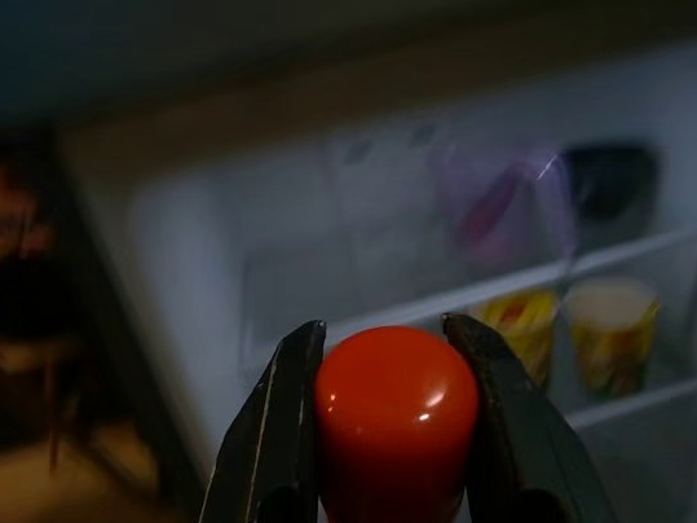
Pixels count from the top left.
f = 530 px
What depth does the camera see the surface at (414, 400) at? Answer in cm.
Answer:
7.4 cm
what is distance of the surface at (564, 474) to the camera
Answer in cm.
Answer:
6.8 cm
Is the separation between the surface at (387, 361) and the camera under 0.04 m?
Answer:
No
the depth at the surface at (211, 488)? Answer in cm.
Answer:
6.7 cm
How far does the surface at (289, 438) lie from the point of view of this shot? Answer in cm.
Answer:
7.2 cm
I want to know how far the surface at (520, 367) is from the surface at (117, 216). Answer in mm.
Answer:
247 mm
